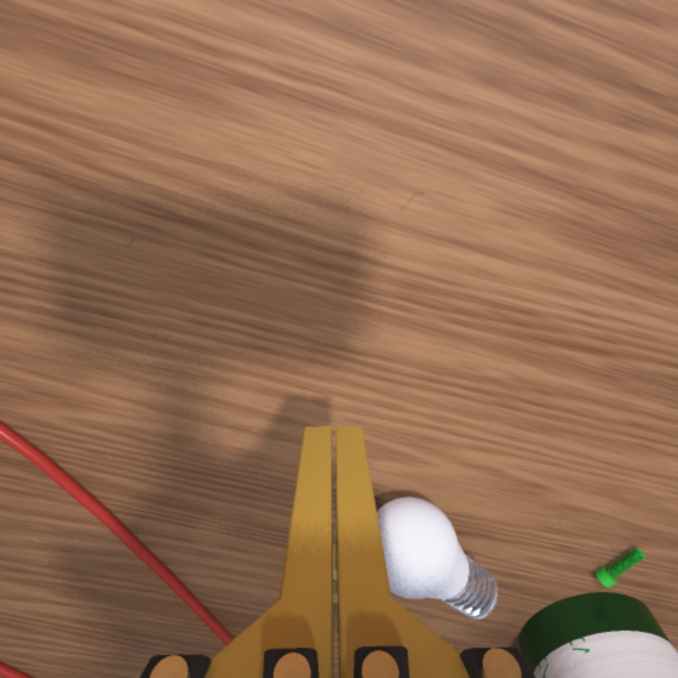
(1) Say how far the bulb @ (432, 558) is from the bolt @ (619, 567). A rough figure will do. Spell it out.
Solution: eighty-eight millimetres
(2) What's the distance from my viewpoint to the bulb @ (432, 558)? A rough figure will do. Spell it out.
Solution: one hundred twenty-seven millimetres
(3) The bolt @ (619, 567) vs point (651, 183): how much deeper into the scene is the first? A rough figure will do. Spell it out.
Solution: fifty-eight millimetres
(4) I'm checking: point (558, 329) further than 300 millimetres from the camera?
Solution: no
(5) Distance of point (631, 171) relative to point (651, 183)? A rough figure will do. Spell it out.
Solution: six millimetres
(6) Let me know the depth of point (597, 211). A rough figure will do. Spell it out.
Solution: one hundred eight millimetres
